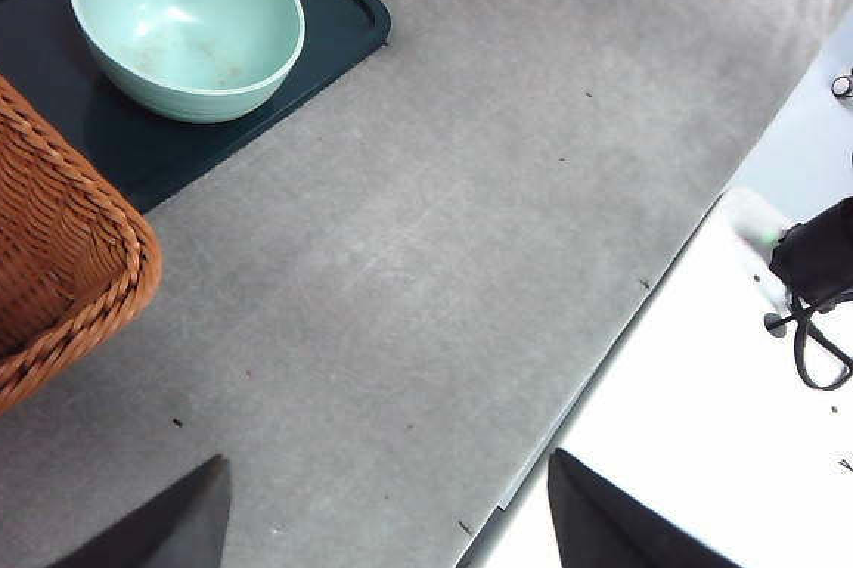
### Which side of the bowl at pixel [198, 36] do I nudge, left or right, so it ends up farther from the middle of the image?
Right

### If this photo were flipped left to right, which half would the bowl at pixel [198, 36] appear in, left or right?
Right

